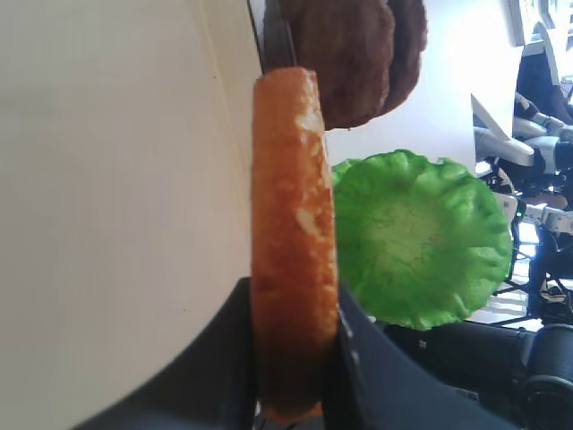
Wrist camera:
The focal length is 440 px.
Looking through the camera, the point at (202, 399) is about 65 millimeters away.
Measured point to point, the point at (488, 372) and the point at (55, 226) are 402 millimeters apart.
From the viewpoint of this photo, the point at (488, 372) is 417 millimeters away.
